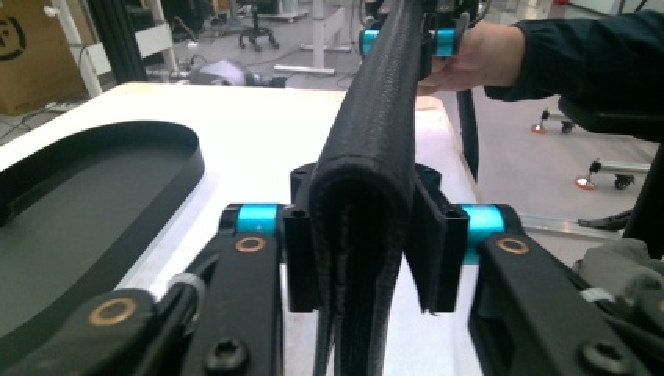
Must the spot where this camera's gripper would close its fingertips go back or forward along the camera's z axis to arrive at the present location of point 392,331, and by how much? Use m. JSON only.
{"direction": "forward", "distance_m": 0.101}

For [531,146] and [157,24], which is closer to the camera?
[531,146]

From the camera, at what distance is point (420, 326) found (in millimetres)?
215

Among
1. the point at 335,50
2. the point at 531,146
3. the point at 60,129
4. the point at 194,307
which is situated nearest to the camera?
the point at 194,307

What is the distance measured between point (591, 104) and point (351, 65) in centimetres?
268.4

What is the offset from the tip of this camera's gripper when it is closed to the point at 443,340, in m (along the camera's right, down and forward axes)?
(0.059, 0.092, 0.096)

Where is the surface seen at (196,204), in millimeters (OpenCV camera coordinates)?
(-126, 15, 315)

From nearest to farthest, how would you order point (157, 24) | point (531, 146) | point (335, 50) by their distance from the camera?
point (531, 146), point (157, 24), point (335, 50)

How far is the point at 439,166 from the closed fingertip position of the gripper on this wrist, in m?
0.284

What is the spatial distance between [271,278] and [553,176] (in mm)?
1903

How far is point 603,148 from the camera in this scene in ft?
6.110

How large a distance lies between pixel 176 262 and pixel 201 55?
3157 mm

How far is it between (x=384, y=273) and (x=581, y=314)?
36 millimetres

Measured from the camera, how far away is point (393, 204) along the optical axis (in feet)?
0.220

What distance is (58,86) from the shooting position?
2124 millimetres

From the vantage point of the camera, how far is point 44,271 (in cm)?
24.8

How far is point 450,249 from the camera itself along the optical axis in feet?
0.243

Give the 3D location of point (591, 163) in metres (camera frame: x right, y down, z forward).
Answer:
(1.319, -0.123, 1.717)

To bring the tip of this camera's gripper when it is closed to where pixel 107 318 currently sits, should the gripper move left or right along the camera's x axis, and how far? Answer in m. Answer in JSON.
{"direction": "left", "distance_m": 0.046}

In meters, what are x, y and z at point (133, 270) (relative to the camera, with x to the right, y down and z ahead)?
(-0.146, 0.061, 0.249)

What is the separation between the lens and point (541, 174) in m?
1.645

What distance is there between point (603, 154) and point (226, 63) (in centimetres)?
211.7

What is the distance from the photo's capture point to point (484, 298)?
2.81 inches

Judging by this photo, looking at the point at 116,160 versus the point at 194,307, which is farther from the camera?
the point at 116,160

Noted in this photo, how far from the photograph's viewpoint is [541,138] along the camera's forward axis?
6.404ft

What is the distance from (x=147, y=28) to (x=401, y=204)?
2641 millimetres

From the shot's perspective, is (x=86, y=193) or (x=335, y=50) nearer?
(x=86, y=193)
